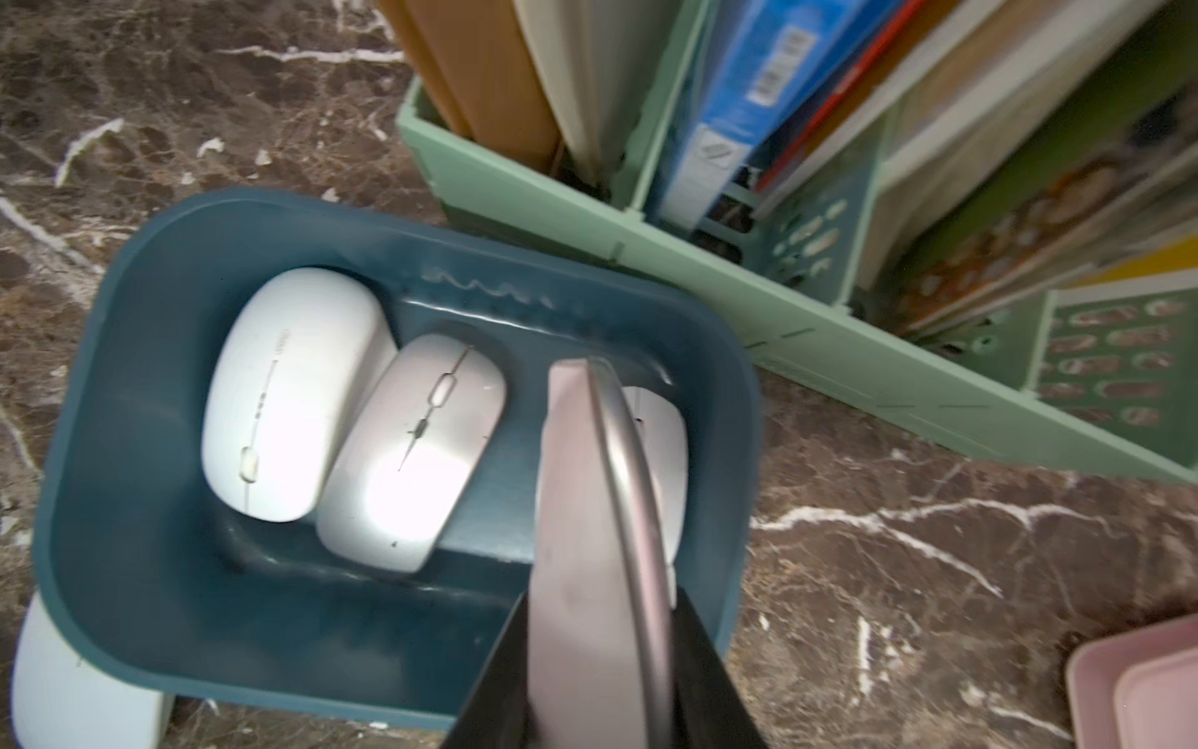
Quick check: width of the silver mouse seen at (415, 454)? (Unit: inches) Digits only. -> 2.3
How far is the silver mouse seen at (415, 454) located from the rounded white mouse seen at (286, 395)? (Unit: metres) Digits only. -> 0.059
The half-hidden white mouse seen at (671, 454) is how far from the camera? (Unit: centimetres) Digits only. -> 20.2
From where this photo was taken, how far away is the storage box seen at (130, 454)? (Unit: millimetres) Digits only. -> 153
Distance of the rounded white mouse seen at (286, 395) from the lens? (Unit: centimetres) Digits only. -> 18.1
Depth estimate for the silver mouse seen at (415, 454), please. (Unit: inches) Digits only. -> 7.5
